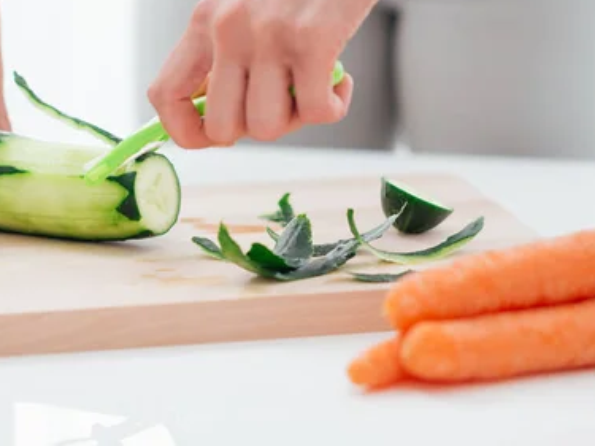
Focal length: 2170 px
**Question:** In the real world, how long is the green-handled peeler, in centimeters?
**Answer:** 15 centimeters

